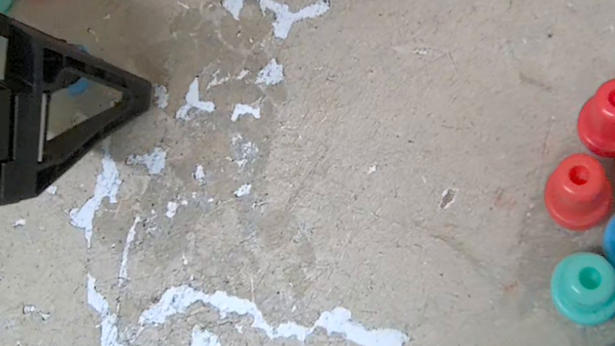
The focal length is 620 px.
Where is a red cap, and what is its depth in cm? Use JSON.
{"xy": [579, 193], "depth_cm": 22.8}
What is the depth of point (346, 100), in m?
0.304
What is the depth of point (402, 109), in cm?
29.5
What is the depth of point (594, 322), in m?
0.235
